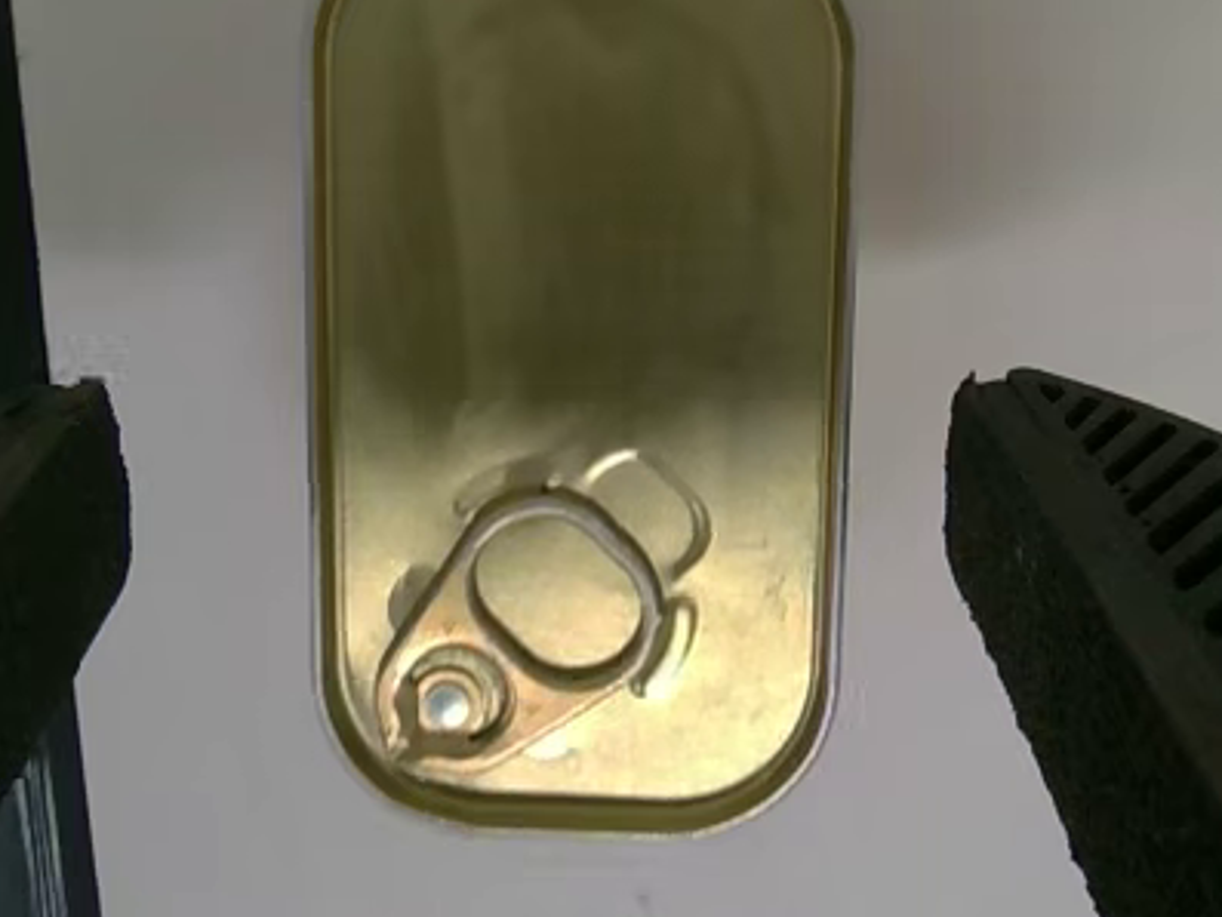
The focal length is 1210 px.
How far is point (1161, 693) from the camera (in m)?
0.07
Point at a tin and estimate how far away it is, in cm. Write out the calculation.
Pixel: (580, 213)
Endpoints: (309, 358), (848, 358)
Span in the image = 848 − 309 = 539 px
Real span ≈ 5.6 cm
Distance = focal length × real span / span in the image = 1210 × 5.6 / 539 = 12.6 cm
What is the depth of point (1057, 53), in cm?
16.8
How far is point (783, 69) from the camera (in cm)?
11.9
